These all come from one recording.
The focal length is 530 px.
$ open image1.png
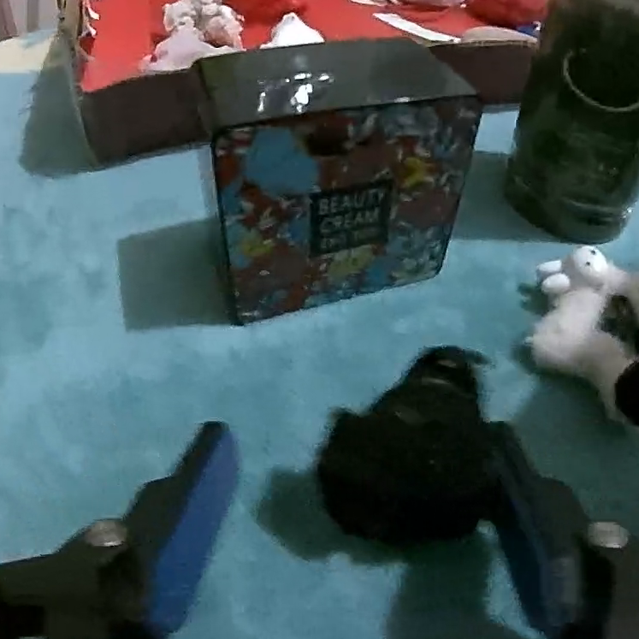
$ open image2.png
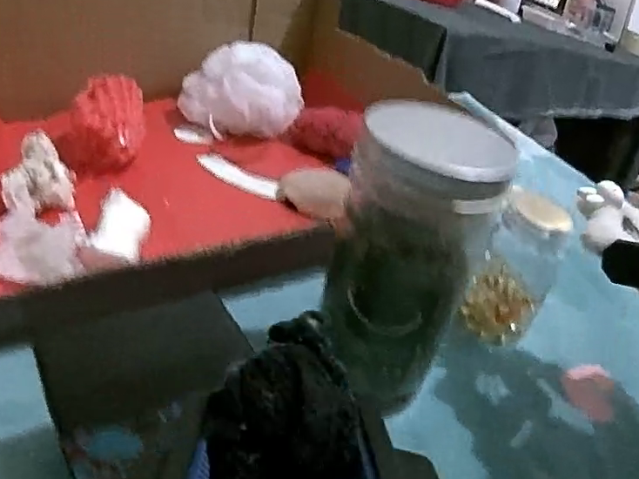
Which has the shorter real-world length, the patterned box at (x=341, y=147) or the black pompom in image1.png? black pompom
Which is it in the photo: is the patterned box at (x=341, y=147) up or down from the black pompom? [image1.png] up
